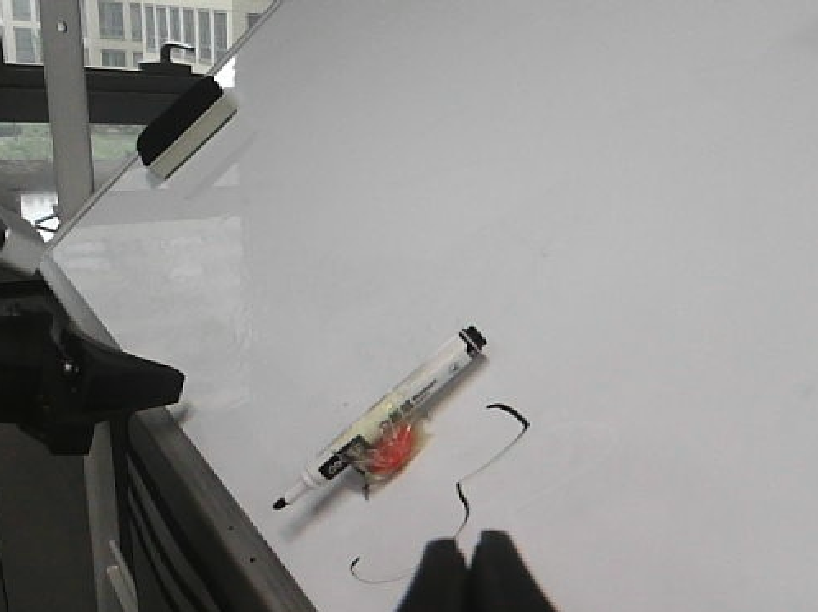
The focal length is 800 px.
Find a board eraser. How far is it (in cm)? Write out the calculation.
Position in the image: (198, 114)
Edge pixels: (144, 164), (223, 89)
Span in pixels = sqrt((223 - 144)^2 + (164 - 89)^2) = 109 px
Physical span ≈ 11.0 cm
Depth = focal length * physical span / span in pixels = 800 * 11.0 / 109 = 80.7 cm
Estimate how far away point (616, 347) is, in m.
0.387
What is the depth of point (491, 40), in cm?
61.1
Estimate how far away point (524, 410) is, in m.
0.398
